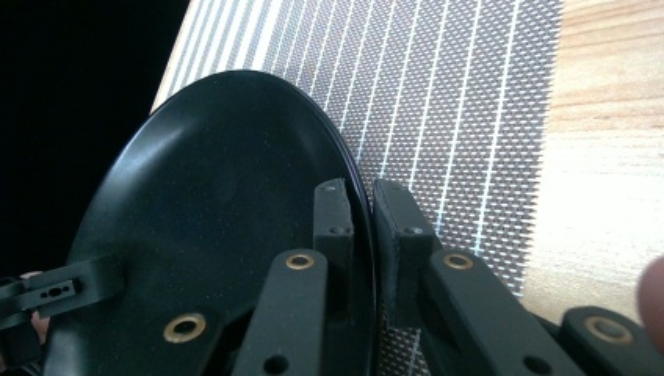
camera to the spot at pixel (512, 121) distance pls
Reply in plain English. In camera coordinates, the spot at pixel (512, 121) has a depth of 4 inches.
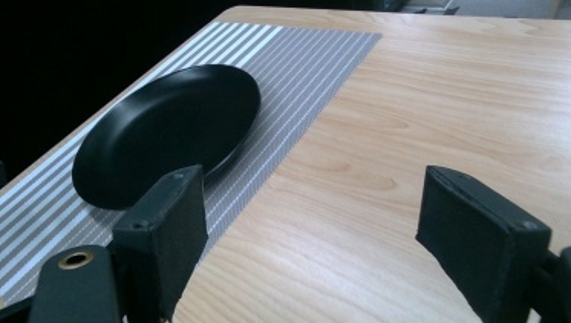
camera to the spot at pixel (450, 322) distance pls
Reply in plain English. In camera coordinates, the spot at pixel (450, 322) has a depth of 7 inches.
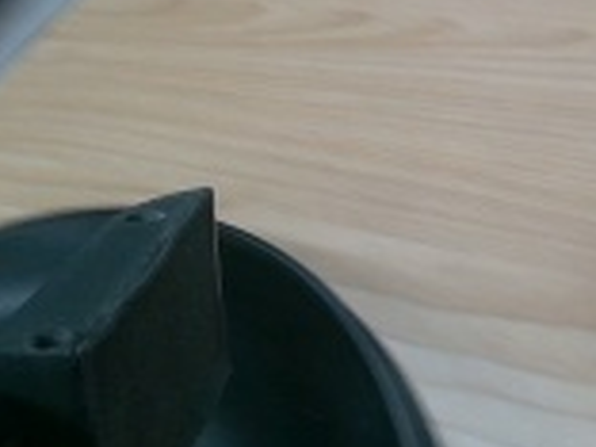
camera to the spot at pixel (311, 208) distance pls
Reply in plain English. In camera coordinates, the spot at pixel (311, 208) has a depth of 10 inches.
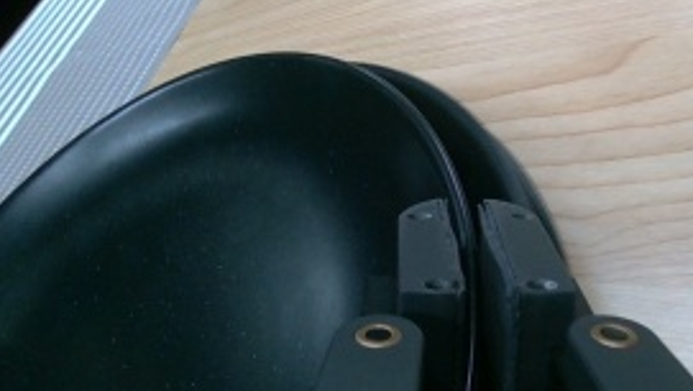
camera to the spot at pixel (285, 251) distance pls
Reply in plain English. In camera coordinates, the spot at pixel (285, 251) has a depth of 7 inches.
